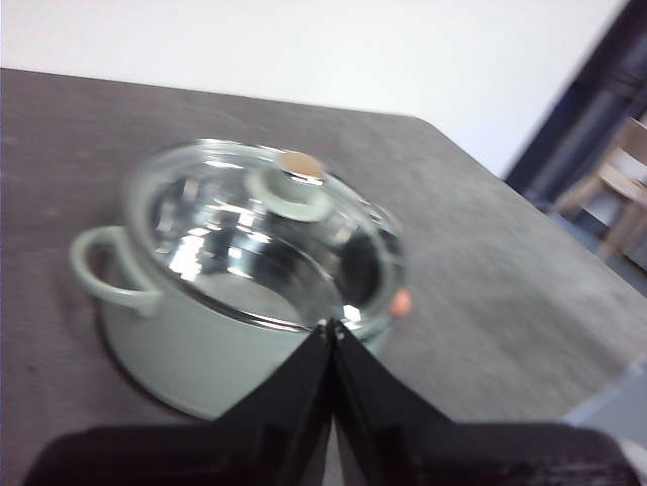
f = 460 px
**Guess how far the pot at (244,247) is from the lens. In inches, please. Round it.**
Its depth is about 18in.

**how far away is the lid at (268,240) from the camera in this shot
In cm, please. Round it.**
It's roughly 46cm from the lens.

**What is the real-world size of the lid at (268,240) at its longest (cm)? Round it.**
23cm or so.

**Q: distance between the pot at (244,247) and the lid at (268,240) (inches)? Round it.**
About 1in.

